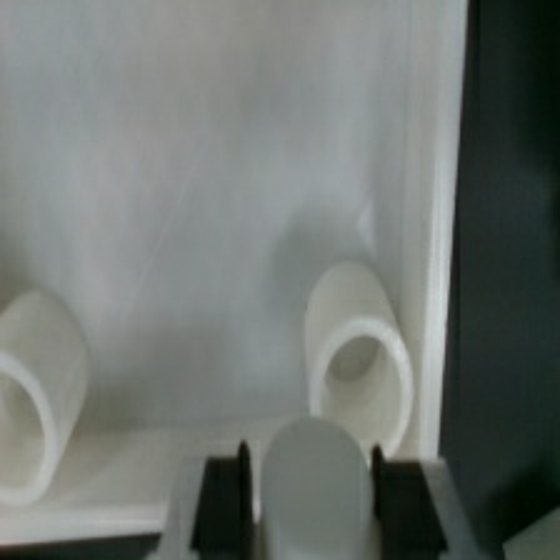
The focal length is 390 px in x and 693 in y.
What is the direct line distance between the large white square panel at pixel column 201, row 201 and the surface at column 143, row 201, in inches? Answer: The Euclidean distance from the large white square panel at pixel column 201, row 201 to the surface at column 143, row 201 measures 0.8 inches.
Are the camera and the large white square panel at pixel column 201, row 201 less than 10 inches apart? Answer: Yes.
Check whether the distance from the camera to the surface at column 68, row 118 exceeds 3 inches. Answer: Yes.
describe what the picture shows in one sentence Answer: A gripper holds a rounded pale grey piece over a white panel that has hollow white cylinders standing near its corners, with a dark surface alongside.
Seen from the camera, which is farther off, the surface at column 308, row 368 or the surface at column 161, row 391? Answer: From the camera's viewpoint, the farther of the surface at column 308, row 368 and the surface at column 161, row 391 is the surface at column 161, row 391.
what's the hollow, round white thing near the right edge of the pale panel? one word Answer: tube
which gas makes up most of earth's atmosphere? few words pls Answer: nitrogen, about 78%
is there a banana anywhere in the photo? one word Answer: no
